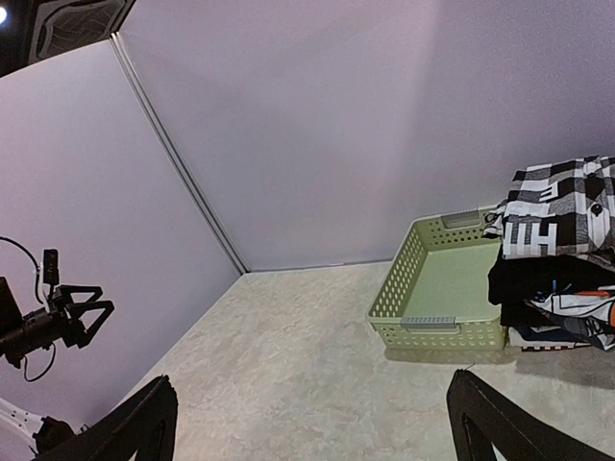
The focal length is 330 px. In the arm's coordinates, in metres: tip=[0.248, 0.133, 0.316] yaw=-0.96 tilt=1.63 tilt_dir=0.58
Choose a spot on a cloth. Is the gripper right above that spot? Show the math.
Cloth: pixel (560, 204)
Going straight down, the gripper lands: below the image
Gap right in the image ≈ 0.239 m
Gap up in the image ≈ 0.198 m
Image right, in the arm's axes = (cos(yaw), sin(yaw)) = (cos(-0.96), sin(-0.96)) = (0.574, -0.819)
Image up, in the arm's axes = (-sin(yaw), cos(yaw)) = (0.819, 0.574)
Move = gap right * image right + gap up * image up = 0.239 * (0.574, -0.819) + 0.198 * (0.819, 0.574) = (0.299, -0.082) m
New position = tip + move = (0.248, 0.133) + (0.299, -0.082) = (0.547, 0.051) m
Length of the move = sqrt(0.299^2 + (-0.082)^2) = 0.310 m
Lined up (within 0.02 m)? 0.310 >= 0.02, so no
